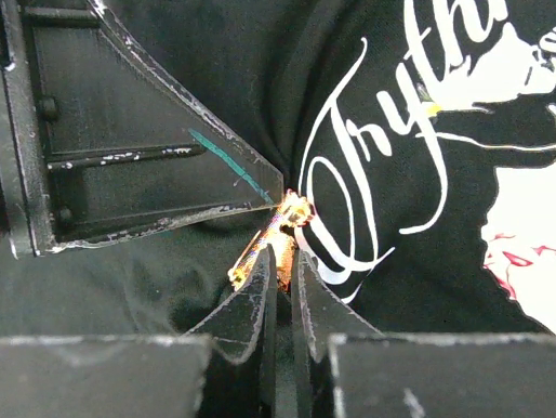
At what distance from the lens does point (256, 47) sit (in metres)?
0.173

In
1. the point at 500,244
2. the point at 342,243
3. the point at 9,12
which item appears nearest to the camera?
the point at 9,12

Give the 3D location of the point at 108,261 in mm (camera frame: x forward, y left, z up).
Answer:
(230, 91, -28)

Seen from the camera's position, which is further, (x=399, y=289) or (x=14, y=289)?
(x=14, y=289)

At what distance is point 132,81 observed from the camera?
12.5 cm

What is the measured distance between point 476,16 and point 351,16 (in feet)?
0.142

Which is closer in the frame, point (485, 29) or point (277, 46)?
point (485, 29)

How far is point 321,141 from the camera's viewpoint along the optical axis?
15.5 cm

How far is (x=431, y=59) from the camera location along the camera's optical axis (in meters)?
0.135

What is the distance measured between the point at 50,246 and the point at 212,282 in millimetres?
77

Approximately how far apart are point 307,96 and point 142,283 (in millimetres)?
122

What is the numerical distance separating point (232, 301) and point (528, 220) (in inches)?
3.47

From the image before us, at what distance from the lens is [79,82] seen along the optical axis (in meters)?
0.118

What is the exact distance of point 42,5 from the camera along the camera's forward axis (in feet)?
0.351

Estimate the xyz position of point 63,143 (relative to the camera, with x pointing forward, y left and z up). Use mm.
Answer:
(119, 60, 18)

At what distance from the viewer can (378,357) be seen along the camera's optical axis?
0.108ft

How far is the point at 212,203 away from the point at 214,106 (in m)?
0.057

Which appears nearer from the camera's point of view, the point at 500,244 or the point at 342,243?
the point at 500,244

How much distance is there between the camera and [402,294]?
140 mm

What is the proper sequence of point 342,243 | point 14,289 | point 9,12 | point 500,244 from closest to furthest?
point 9,12 < point 500,244 < point 342,243 < point 14,289

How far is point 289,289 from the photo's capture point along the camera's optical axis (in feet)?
0.460

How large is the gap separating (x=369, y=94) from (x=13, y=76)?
105 mm

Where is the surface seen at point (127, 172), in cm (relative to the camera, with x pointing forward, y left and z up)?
(12.9, 4.5, 1.1)
